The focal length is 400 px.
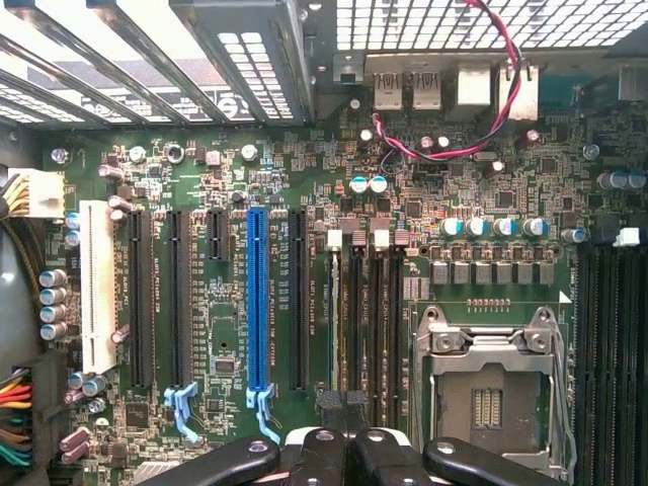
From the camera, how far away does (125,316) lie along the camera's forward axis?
212mm

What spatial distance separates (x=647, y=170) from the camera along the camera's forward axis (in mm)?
199

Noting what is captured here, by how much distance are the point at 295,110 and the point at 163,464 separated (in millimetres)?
194

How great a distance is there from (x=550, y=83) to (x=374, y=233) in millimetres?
110

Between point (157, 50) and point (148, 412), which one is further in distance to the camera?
point (148, 412)

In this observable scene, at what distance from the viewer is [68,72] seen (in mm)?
139

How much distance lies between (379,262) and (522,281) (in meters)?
0.071

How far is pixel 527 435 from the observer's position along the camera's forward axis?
202mm

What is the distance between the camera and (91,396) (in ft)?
0.699

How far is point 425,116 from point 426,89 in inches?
0.64

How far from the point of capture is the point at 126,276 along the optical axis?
211mm

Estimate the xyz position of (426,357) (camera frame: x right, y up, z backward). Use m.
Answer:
(0.053, -0.057, -0.204)

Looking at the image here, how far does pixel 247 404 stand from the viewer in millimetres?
196

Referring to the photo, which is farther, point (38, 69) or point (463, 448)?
point (38, 69)

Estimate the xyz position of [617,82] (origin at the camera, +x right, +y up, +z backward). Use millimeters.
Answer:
(131, 74, -176)

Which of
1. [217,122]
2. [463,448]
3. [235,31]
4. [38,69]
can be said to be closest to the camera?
[463,448]

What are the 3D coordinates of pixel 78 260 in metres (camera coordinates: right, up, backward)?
(-0.129, -0.007, -0.209)

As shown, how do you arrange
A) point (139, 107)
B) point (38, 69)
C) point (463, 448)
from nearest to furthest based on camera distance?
point (463, 448)
point (38, 69)
point (139, 107)

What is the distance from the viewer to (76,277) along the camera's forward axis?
0.211 metres

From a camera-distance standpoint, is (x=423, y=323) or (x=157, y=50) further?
(x=423, y=323)

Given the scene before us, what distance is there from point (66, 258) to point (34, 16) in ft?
0.458

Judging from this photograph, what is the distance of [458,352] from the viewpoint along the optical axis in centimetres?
20.1

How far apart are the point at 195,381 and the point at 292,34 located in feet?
0.571
